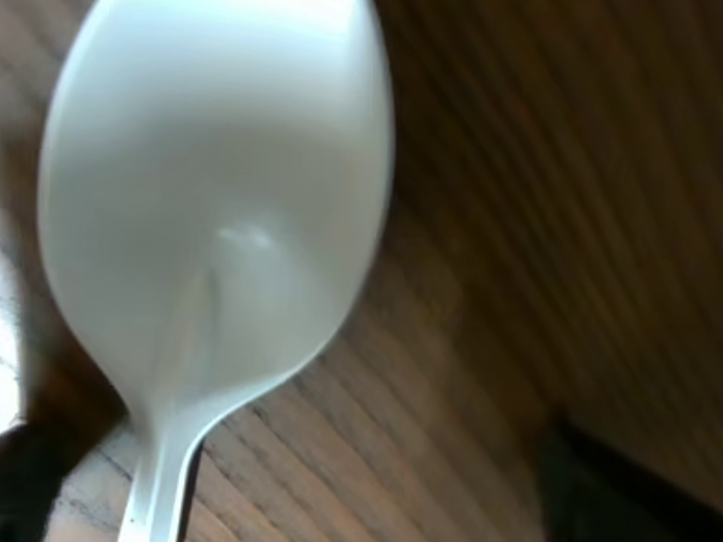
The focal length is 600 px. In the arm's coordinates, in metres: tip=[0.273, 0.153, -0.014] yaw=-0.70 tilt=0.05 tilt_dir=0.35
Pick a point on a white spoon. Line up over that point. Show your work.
White spoon: at (218, 153)
Going straight down, the gripper lands at: (283, 458)
Error right in the image ≈ -0.007 m
Error up in the image ≈ 0.052 m
Image right, in the arm's axes = (cos(yaw), sin(yaw)) = (cos(-0.70), sin(-0.70)) = (0.765, -0.644)
Image up, in the arm's axes = (-sin(yaw), cos(yaw)) = (0.644, 0.765)
Move = error right × image right + error up × image up = -0.007 × (0.765, -0.644) + 0.052 × (0.644, 0.765) = (0.028, 0.044) m
Target = tip + move = (0.273, 0.153) + (0.028, 0.044) = (0.301, 0.197) m
Length of the move = √(0.028² + 0.044²) = 0.052 m
Lined up before the move (within 0.02 m)? 0.052 ≥ 0.02, so no
